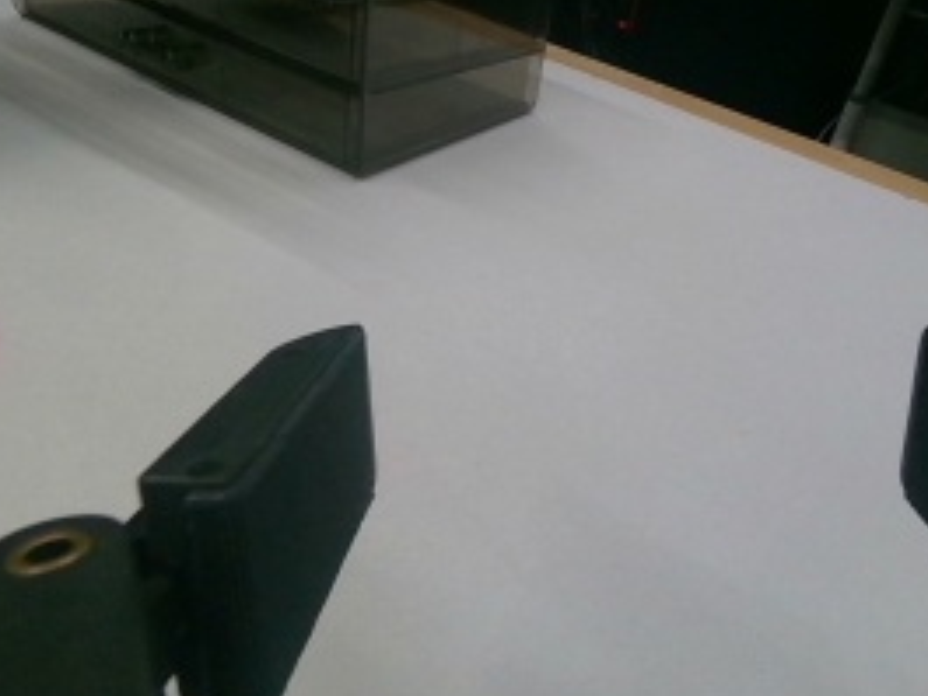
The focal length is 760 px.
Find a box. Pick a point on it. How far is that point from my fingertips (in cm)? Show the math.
Where the fingertips would meet: at (632, 380), depth ≈ 11.2 cm
Box: at (344, 19), depth ≈ 27.8 cm
Ahead = object depth − fingertip depth = 27.8 − 11.2 = 16.6 cm
Right of the fingertips ≈ -9.2 cm
Down from the fingertips ≈ -12.1 cm
Total distance = √(ahead² + right² + down²) = √(16.6² + (-9.2)² + (-12.1)²) = 22.5 cm
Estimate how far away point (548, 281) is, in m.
0.274
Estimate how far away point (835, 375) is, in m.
0.259
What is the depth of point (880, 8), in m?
1.614
